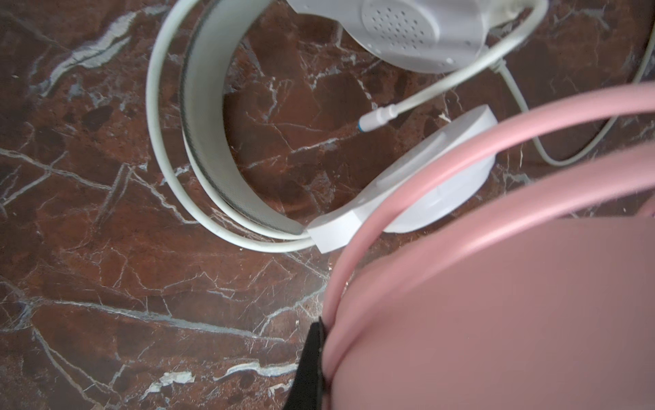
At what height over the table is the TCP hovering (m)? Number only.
0.119

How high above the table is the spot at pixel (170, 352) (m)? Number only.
0.000

